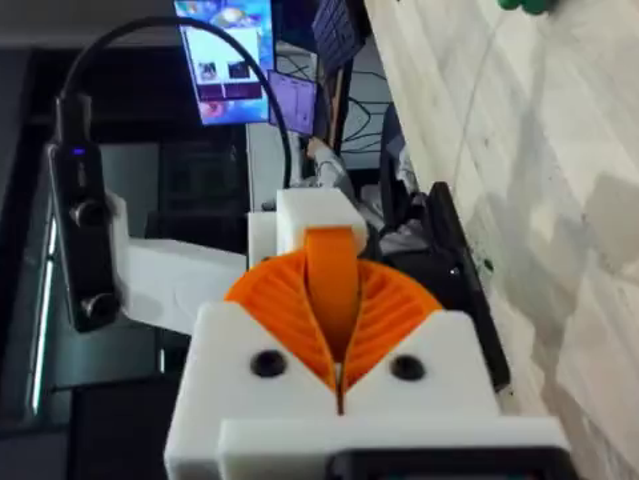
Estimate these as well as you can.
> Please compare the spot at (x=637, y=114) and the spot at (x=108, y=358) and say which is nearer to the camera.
The spot at (x=637, y=114) is nearer.
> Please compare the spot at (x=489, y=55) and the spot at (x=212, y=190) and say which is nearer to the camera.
The spot at (x=489, y=55) is nearer.
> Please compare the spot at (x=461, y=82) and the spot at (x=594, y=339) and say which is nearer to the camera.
The spot at (x=594, y=339) is nearer.
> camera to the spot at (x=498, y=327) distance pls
About 396 millimetres.
